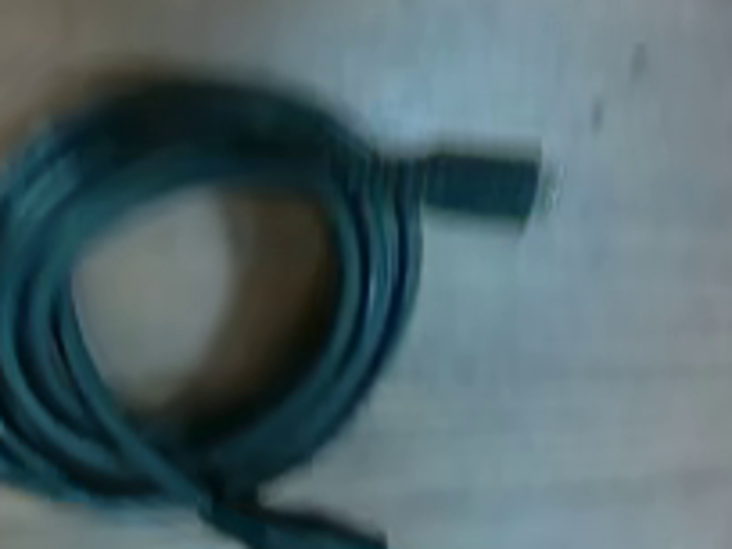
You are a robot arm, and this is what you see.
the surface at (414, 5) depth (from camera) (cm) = 27.7
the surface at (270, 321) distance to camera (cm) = 27.7
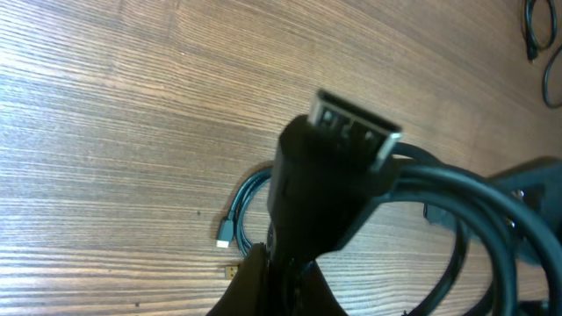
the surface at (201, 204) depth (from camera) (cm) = 25.7
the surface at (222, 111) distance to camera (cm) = 25.7
